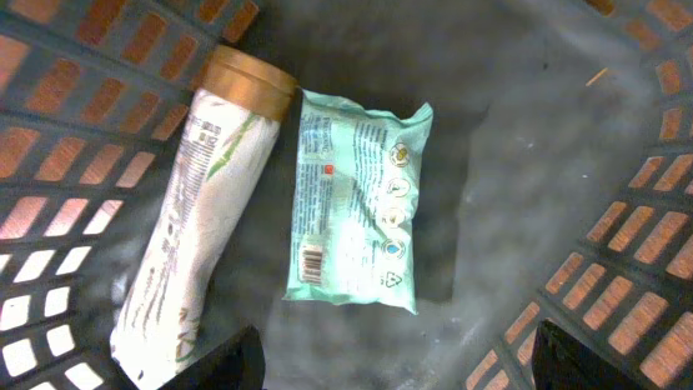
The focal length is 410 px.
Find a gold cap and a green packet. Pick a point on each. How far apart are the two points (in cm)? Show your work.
Gold cap: at (242, 79), depth ≈ 20.9 cm
Green packet: at (362, 145), depth ≈ 21.3 cm
Difference in the image plane ≈ 7.1 cm
Depth difference = 21.3 - 20.9 = 0.4 cm
Straight-line distance = √(difference in the image plane² + depth difference²) = √(7.1² + 0.4²) = 7.1 cm
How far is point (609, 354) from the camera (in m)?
0.154
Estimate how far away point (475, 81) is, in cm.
24.1
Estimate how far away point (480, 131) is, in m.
0.243
